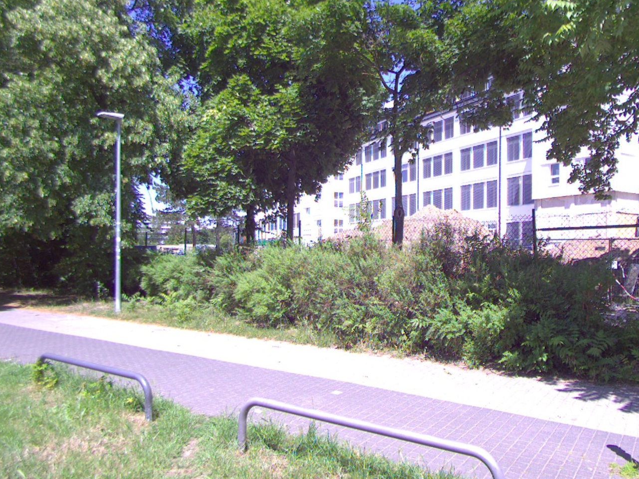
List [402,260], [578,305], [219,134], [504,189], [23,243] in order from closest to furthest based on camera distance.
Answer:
[578,305] → [402,260] → [219,134] → [23,243] → [504,189]

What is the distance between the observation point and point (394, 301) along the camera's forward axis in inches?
292

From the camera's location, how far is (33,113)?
43.9 ft

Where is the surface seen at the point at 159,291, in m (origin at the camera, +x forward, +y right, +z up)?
(13.40, -4.26, -1.34)

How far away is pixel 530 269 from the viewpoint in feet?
21.8

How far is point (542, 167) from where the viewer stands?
39.5m

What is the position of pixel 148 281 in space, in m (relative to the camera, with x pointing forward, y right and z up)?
(13.64, -4.62, -1.10)

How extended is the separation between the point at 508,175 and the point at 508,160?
1365mm

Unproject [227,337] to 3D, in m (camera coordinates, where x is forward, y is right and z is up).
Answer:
(8.44, -1.55, -1.61)

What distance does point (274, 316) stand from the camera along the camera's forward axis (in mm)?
9562

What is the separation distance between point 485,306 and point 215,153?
7152 mm

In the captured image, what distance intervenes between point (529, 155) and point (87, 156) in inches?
1411

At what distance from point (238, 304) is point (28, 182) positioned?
648 cm

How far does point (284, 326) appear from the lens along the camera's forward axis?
8.86 m

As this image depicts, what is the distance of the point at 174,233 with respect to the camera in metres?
67.0

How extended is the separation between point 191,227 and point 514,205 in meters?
44.6

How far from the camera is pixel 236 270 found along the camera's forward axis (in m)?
11.0

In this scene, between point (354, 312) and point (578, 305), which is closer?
point (578, 305)

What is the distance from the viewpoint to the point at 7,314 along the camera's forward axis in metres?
11.3

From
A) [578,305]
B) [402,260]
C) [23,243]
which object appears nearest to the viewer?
[578,305]

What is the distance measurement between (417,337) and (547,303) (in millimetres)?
2255

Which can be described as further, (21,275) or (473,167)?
(473,167)

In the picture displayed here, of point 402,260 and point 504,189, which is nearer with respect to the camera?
point 402,260
